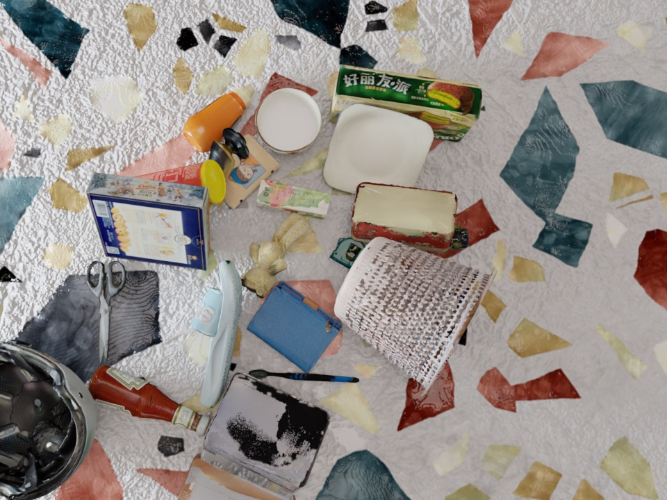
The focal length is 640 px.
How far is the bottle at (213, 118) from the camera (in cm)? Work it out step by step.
Opposite edges: (189, 143), (250, 85)
Physical size across the view ≈ 14.8 cm
Apparent size = sqrt((250 - 189)^2 + (143 - 85)^2) = 84 px
Distance from the camera = focal length * physical size / apparent size = 640 * 14.8 / 84 = 112.8 cm
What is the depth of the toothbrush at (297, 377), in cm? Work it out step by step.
Opposite edges: (248, 373), (359, 380)
Physical size across the view ≈ 18.9 cm
Apparent size = sqrt((359 - 248)^2 + (380 - 373)^2) = 111 px
Distance from the camera = focal length * physical size / apparent size = 640 * 18.9 / 111 = 109.0 cm
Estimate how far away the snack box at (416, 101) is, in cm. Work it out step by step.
Opposite edges: (333, 92), (480, 114)
Physical size across the view ≈ 25.2 cm
Apparent size = sqrt((480 - 333)^2 + (114 - 92)^2) = 149 px
Distance from the camera = focal length * physical size / apparent size = 640 * 25.2 / 149 = 108.2 cm
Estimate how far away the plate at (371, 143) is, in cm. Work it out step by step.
Opposite edges: (328, 147), (430, 147)
Physical size across the view ≈ 17.4 cm
Apparent size = 430 - 328 = 102 px
Distance from the camera = focal length * physical size / apparent size = 640 * 17.4 / 102 = 109.2 cm
